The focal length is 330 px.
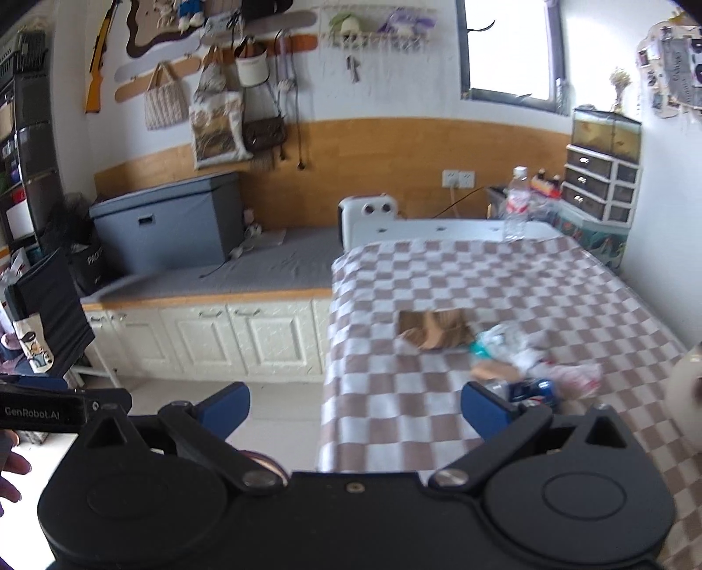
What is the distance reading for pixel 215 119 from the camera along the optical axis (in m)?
1.23

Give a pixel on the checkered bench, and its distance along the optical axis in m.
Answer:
(438, 280), 0.665 m

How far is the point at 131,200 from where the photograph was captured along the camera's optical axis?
1.14 meters

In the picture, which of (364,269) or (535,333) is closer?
(535,333)

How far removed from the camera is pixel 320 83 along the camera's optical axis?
1.24 m

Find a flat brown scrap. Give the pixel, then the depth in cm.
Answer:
(492, 369), 42.3 cm

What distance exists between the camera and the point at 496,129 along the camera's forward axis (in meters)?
1.35

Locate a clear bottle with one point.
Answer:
(518, 204)

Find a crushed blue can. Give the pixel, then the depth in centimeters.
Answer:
(534, 391), 34.7 centimeters

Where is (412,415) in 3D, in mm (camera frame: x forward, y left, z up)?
(381, -66, -137)

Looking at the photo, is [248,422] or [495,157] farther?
[495,157]

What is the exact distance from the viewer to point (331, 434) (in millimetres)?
365

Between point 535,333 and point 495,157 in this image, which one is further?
point 495,157

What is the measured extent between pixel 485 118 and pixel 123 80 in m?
1.95

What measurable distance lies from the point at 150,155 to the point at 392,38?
1.36 m

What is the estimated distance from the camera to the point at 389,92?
4.185 ft

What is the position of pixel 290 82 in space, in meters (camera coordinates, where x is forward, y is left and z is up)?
(1.212, 0.310, 1.009)

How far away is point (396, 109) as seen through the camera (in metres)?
1.32

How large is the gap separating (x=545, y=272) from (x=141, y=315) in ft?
4.96

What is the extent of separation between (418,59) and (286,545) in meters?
1.66

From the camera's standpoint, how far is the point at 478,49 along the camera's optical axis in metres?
1.20
